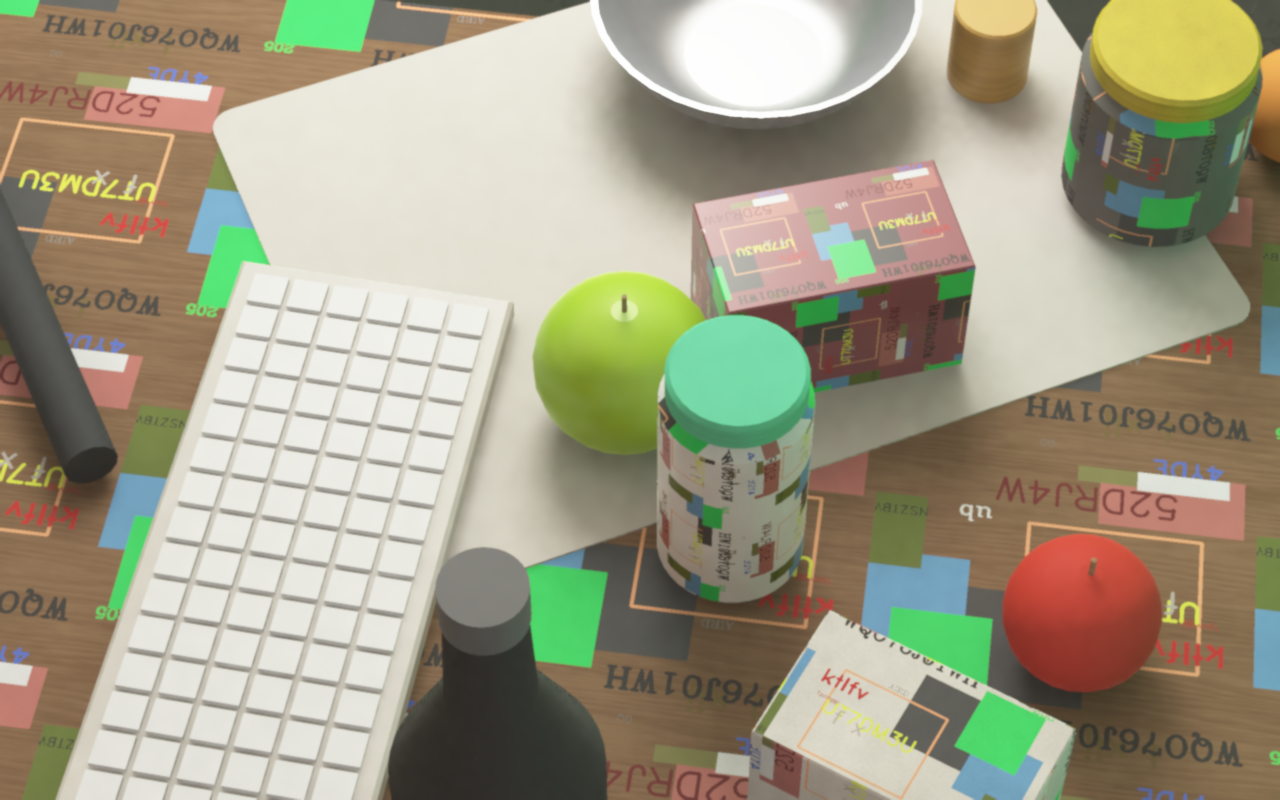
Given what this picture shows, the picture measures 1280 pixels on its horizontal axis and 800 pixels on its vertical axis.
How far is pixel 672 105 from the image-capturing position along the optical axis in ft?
4.564

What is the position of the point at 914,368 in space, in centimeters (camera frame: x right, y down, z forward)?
(12.6, -1.4, 133.8)

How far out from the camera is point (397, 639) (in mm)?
1242

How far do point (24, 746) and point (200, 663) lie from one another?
0.266ft

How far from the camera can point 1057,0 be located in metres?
2.655

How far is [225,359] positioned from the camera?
1329 millimetres

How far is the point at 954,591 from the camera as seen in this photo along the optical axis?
127.4 cm

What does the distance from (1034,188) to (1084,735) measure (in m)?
0.301

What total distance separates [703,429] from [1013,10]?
35.1cm

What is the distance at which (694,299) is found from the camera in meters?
1.352

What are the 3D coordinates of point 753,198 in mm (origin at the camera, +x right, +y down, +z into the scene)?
(51, -91, 1309)

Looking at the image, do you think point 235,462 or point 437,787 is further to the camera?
point 235,462

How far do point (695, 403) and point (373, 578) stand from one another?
18.1cm

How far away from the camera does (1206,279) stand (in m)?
1.374

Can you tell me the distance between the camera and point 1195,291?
1.370 metres

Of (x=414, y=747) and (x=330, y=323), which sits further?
(x=330, y=323)

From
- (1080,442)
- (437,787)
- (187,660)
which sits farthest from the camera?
(1080,442)
